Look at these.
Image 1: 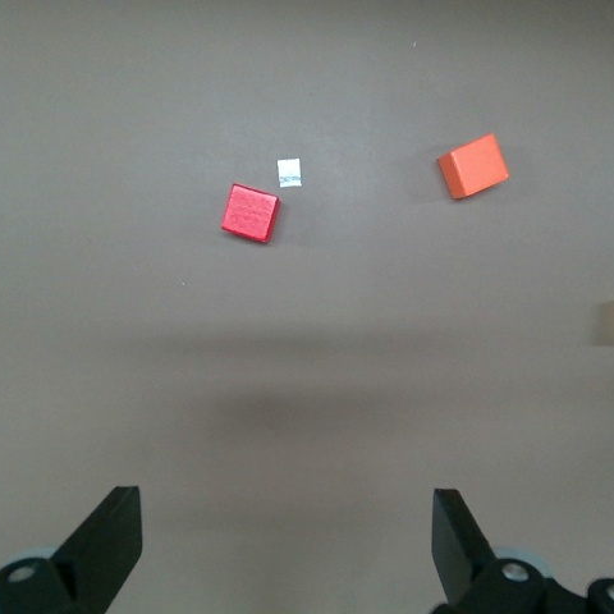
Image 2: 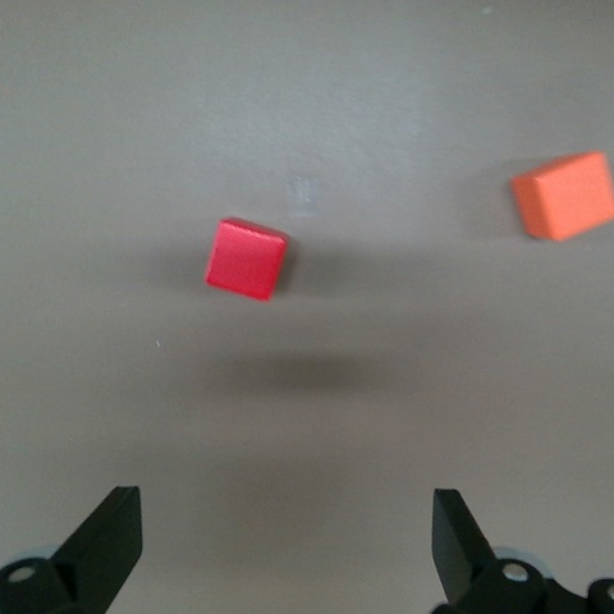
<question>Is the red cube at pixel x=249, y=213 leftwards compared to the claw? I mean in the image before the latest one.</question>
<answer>yes</answer>
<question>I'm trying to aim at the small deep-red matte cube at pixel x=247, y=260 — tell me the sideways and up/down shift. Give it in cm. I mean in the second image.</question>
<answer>4.3 centimeters to the left and 8.3 centimeters up, roughly.</answer>
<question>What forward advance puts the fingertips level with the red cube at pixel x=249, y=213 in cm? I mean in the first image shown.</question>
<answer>That'd be 36.7 centimeters.</answer>
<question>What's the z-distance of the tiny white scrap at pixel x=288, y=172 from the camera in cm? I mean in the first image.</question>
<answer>Somewhere near 55.5 centimeters.</answer>
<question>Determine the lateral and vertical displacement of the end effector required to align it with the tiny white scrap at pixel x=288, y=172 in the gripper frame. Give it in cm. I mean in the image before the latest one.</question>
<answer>Move 2.6 centimeters to the left and 18.3 centimeters up to align with the tiny white scrap at pixel x=288, y=172.</answer>
